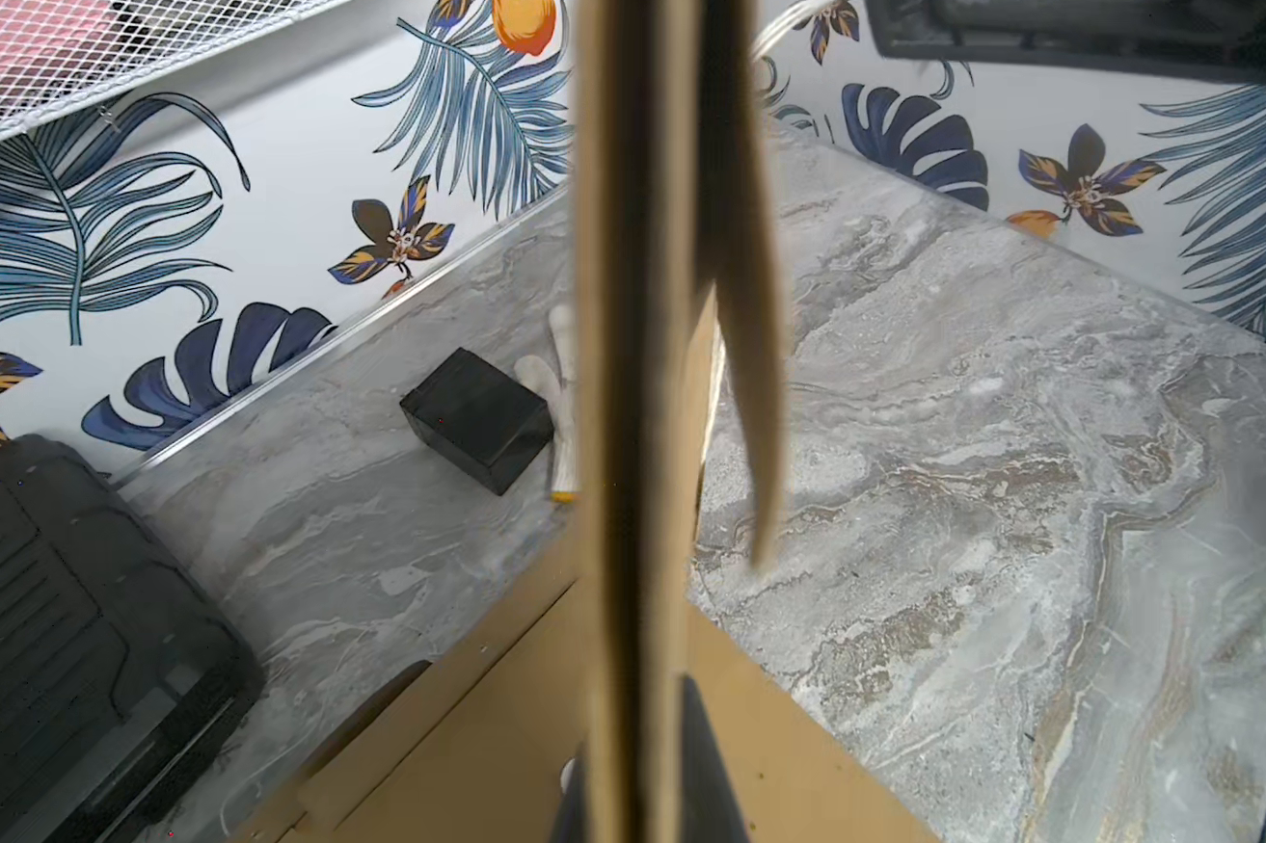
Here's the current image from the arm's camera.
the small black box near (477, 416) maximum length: 4.4 in.
